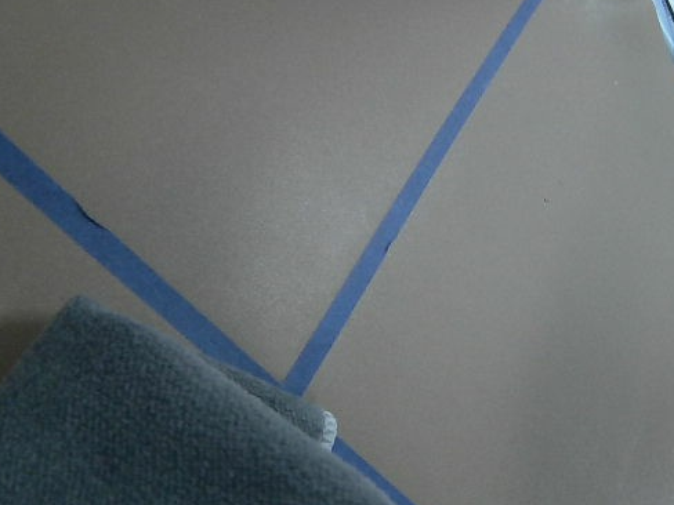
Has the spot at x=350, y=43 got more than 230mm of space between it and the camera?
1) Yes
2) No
1
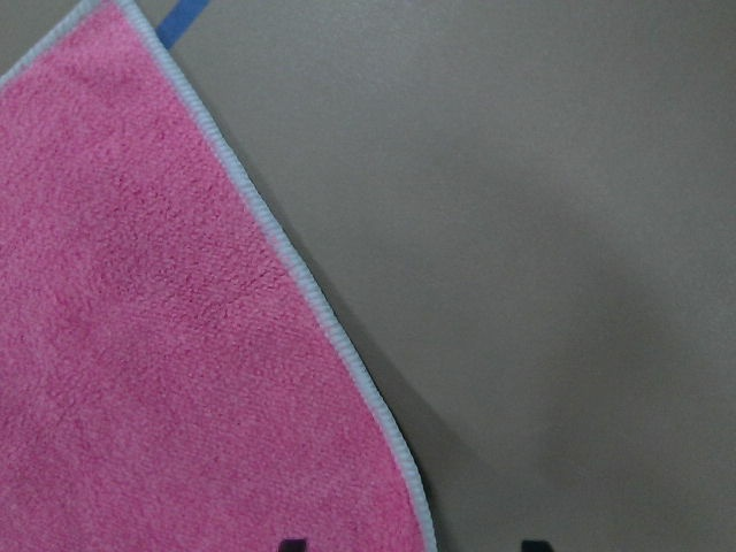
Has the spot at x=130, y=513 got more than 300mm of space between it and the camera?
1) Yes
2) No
2
